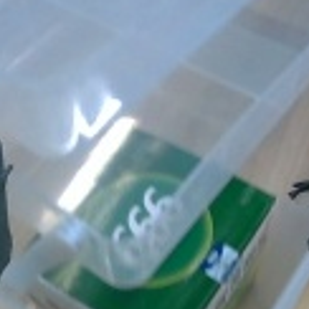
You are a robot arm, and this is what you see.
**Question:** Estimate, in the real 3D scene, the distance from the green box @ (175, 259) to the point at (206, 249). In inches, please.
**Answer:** A straight line from the green box @ (175, 259) to the point at (206, 249) would be 0.5 in long.

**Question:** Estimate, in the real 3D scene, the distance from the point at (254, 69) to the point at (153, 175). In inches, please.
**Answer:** A straight line from the point at (254, 69) to the point at (153, 175) would be 7.1 in long.

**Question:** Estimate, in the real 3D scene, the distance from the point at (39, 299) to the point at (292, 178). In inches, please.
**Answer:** A straight line from the point at (39, 299) to the point at (292, 178) would be 7.2 in long.

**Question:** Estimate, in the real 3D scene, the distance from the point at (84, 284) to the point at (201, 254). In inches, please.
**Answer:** A straight line from the point at (84, 284) to the point at (201, 254) would be 1.9 in long.

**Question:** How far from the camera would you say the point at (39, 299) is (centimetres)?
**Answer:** The range from the camera to the point at (39, 299) is 22.6 cm.

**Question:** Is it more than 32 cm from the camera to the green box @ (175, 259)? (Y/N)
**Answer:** N

